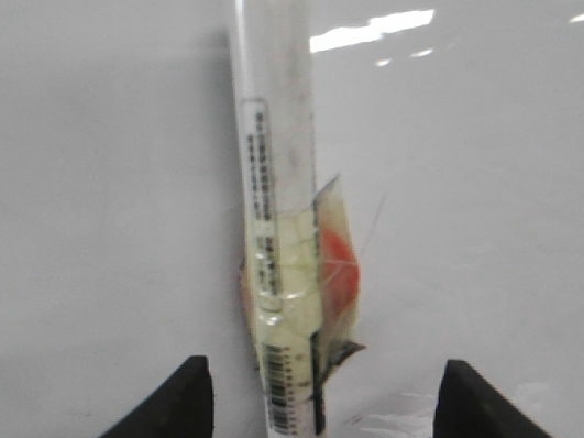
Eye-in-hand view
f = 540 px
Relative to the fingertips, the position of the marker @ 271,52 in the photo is higher.
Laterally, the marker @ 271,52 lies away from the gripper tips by 0.01 metres to the left.
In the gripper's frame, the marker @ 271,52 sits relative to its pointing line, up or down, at 0.07 metres up.
